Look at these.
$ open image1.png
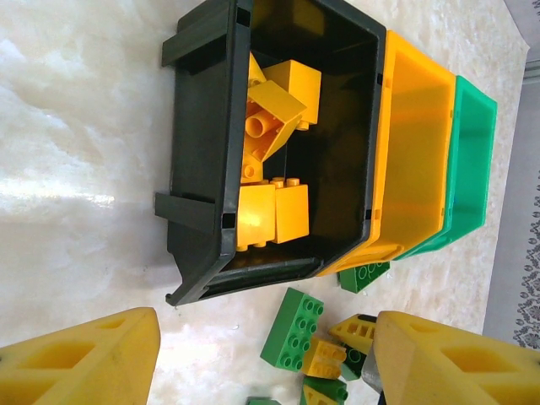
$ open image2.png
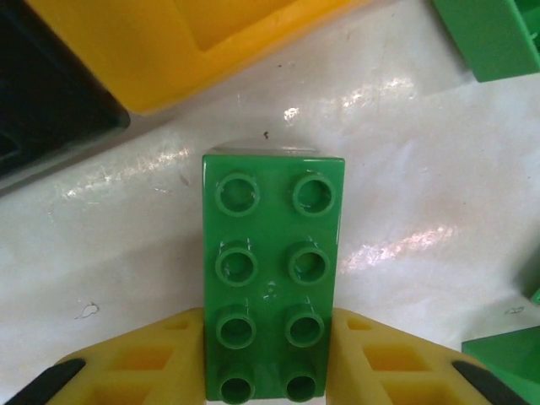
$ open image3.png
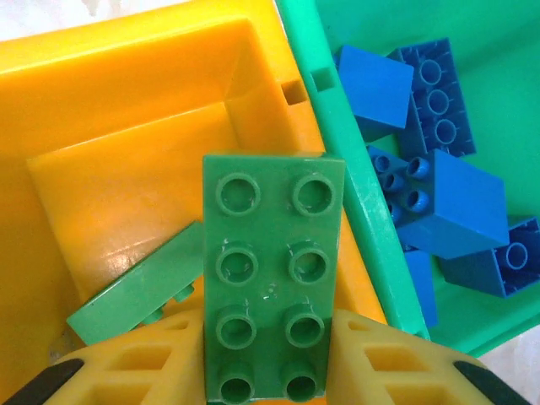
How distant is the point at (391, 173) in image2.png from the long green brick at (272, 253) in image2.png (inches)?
1.7
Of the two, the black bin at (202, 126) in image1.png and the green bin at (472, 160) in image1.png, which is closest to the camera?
black bin
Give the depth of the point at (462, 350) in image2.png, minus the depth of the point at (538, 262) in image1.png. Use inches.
-23.1
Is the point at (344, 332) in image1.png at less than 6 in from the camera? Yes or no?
No.
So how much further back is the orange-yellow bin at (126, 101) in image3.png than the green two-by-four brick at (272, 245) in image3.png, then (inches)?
2.1
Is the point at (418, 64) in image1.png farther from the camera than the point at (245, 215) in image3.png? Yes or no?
Yes.
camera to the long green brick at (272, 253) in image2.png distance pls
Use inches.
3.1
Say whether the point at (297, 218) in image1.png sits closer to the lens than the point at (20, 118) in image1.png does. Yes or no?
No.
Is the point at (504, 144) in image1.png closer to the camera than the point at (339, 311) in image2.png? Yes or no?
No.
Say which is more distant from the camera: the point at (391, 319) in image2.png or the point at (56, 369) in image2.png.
point at (391, 319) in image2.png
